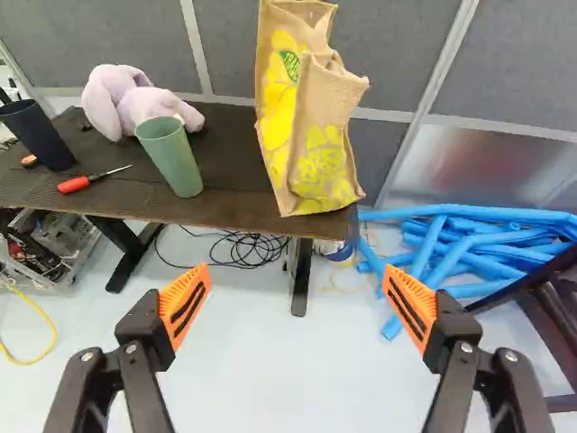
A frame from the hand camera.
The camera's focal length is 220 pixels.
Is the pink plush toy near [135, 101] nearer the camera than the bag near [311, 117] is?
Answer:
No.
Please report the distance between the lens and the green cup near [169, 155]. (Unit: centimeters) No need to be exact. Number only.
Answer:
43
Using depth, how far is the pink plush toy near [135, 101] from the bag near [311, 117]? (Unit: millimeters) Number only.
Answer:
552
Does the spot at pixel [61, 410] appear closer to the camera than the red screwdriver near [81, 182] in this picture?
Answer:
Yes.
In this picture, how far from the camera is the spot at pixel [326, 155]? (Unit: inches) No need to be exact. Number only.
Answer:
13
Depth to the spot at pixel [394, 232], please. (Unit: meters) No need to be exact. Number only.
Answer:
1.29
